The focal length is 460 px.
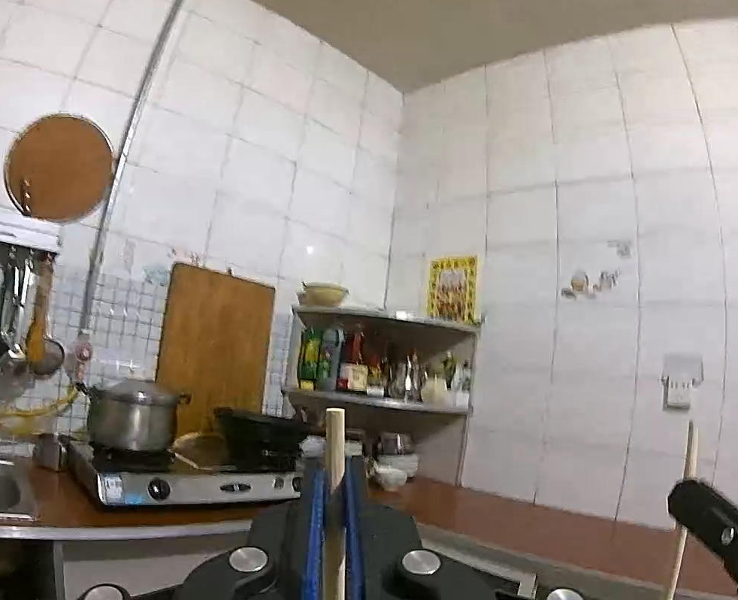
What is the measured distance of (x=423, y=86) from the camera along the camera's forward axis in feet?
7.826

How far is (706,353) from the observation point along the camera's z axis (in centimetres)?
122.0

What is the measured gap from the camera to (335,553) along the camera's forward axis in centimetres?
10.6

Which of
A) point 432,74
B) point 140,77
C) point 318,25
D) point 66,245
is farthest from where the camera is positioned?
point 432,74

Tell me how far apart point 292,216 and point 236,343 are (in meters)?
0.581

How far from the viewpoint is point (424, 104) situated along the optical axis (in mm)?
2349

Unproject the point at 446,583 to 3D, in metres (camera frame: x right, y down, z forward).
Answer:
(0.014, 0.046, 0.066)

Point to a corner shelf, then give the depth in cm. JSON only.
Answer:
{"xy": [387, 360], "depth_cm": 184.8}

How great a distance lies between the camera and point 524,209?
182.7 cm

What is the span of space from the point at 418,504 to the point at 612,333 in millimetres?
889

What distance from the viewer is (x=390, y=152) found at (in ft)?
7.702

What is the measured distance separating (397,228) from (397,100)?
0.774 m

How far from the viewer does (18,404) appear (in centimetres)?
103.4

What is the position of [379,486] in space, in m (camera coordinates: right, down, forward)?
(0.043, 0.659, 1.564)

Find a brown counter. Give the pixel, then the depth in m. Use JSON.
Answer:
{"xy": [521, 518], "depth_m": 1.287}

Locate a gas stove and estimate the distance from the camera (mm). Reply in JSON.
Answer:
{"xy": [189, 479], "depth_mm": 957}

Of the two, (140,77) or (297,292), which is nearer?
(140,77)

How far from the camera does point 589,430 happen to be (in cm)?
144.1

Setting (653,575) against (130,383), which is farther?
(130,383)

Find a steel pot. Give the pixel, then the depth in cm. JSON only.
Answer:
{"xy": [134, 416], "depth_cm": 97.9}

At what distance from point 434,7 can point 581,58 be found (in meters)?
0.685
